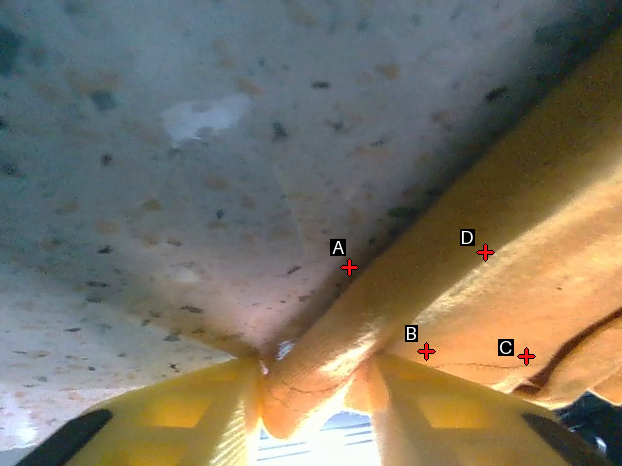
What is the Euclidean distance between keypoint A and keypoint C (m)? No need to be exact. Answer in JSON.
{"answer_m": 0.08}
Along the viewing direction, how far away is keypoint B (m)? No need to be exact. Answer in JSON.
{"answer_m": 0.09}
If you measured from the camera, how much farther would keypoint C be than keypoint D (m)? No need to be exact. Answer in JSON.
{"answer_m": 0.05}
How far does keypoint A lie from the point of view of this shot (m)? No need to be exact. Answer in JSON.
{"answer_m": 0.06}
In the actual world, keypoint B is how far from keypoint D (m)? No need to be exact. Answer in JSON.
{"answer_m": 0.04}
